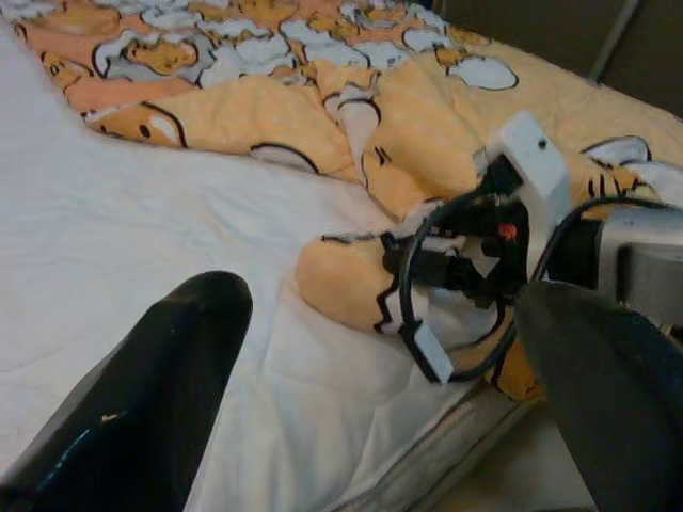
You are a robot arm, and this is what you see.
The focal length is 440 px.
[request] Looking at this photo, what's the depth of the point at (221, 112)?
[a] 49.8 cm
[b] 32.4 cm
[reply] a
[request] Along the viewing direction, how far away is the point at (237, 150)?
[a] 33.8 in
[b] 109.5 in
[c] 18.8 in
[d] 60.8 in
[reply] c
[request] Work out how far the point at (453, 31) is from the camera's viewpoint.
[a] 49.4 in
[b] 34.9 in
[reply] b
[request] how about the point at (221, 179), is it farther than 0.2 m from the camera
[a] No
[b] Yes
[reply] b
